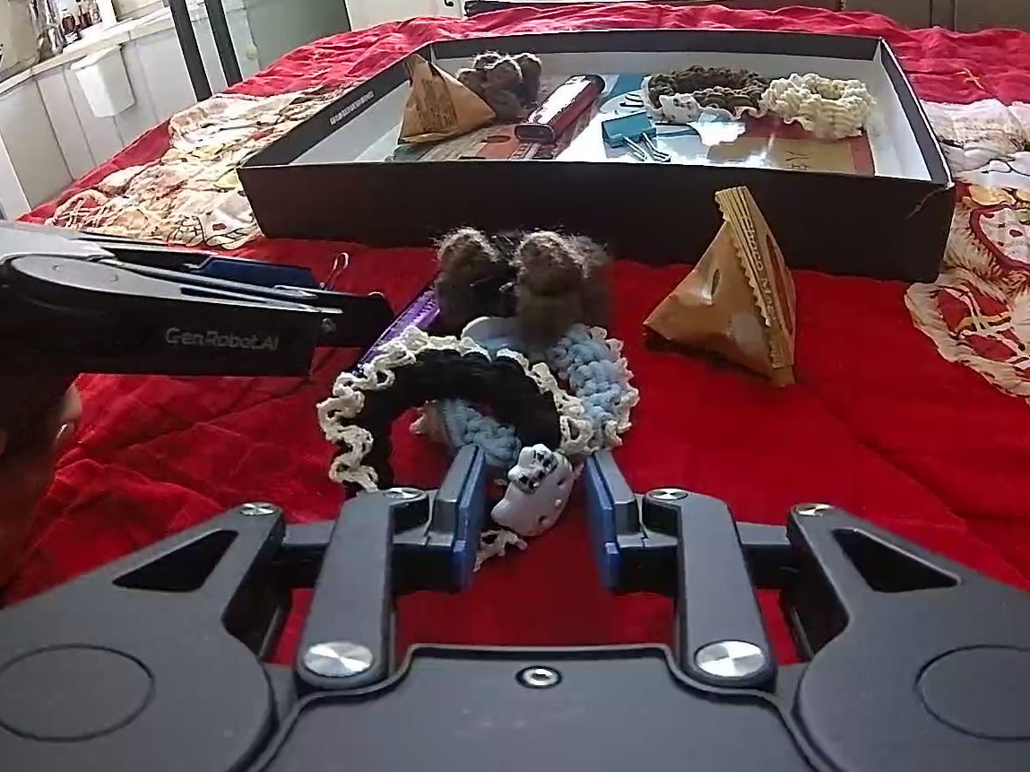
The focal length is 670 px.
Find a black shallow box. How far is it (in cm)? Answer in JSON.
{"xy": [324, 181], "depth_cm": 29.2}
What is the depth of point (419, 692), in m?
0.05
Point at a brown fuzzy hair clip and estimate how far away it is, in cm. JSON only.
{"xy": [549, 278], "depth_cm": 20.0}
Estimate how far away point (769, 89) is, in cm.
32.9
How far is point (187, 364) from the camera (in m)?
0.15
